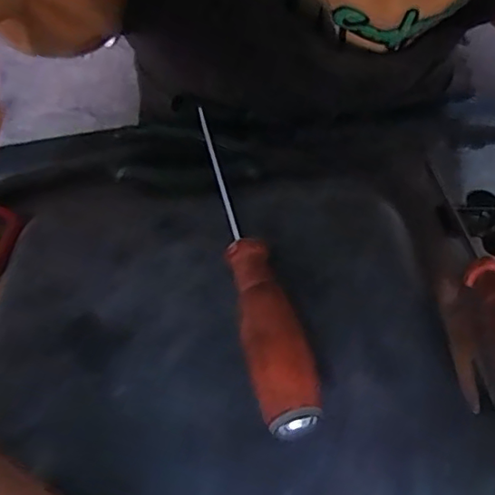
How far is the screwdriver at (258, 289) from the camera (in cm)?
32.6
